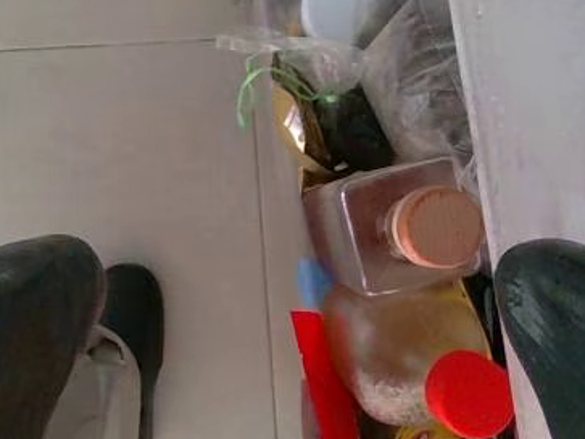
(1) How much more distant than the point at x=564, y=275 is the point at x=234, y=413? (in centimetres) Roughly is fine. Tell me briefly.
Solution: by 57 cm
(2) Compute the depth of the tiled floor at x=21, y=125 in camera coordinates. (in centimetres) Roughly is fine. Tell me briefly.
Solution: I'd say 61 cm.
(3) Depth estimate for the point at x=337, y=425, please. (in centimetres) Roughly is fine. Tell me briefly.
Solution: Roughly 36 cm from the viewpoint.
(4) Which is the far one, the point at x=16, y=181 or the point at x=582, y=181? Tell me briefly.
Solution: The point at x=16, y=181, by depth.
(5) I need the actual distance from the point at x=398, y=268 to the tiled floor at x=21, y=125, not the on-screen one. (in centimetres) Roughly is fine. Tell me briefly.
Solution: 44 cm or so.
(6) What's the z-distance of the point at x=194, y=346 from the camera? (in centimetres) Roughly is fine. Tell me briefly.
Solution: About 65 cm from the camera.
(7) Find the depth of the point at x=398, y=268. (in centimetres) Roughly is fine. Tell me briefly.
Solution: Approximately 33 cm.
